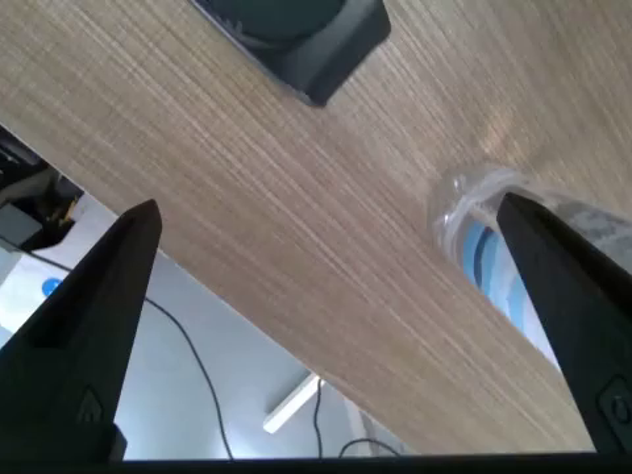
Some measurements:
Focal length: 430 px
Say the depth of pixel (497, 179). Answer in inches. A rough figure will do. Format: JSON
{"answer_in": 9}
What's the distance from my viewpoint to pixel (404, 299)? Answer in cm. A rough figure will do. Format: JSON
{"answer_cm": 25}
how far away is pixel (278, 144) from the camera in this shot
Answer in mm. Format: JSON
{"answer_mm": 211}
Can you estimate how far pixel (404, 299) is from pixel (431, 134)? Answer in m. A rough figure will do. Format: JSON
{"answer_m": 0.09}
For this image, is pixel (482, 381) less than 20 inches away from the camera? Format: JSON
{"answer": true}
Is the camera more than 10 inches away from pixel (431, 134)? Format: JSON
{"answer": false}
